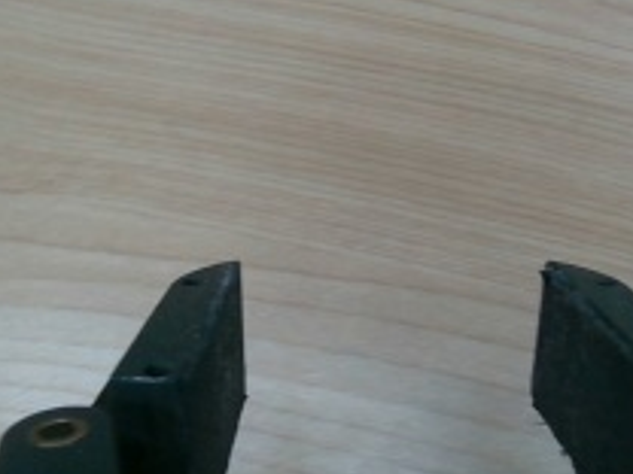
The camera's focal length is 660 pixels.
The range offset of point 613,65 beyond point 260,423 is four centimetres.
From where the picture was taken, point 44,338 is about fifteen centimetres away.
Seen from the camera, point 397,141 lies at a depth of seventeen centimetres.
The 3D distance between point 260,162 and point 44,338 comes to six centimetres.
Between point 260,423 and point 10,256, the distance is seven centimetres.
